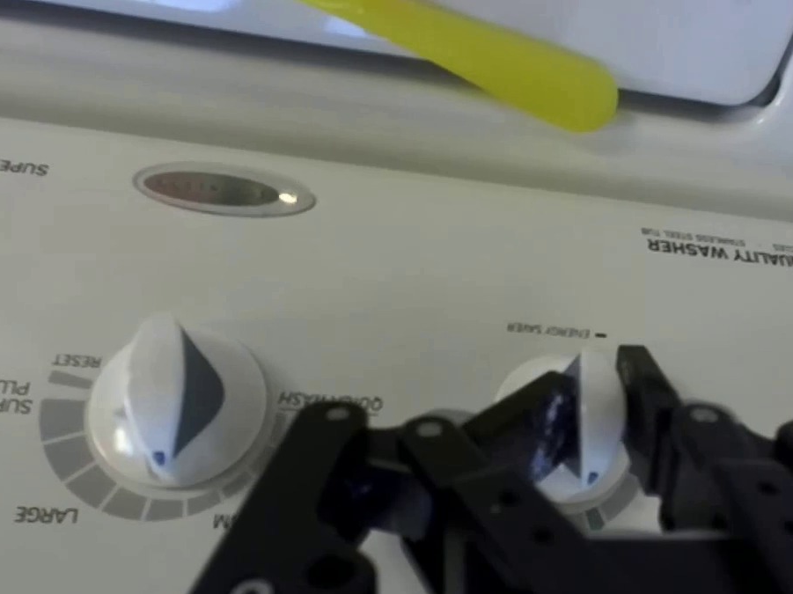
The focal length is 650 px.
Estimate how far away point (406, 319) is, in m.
0.178
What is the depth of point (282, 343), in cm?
16.8
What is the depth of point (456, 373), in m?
0.174
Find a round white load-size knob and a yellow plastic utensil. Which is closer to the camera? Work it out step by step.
Round white load-size knob: at (178, 399), depth ≈ 13.4 cm
Yellow plastic utensil: at (542, 77), depth ≈ 21.0 cm
Depths: 13.4 < 21.0
Answer: round white load-size knob
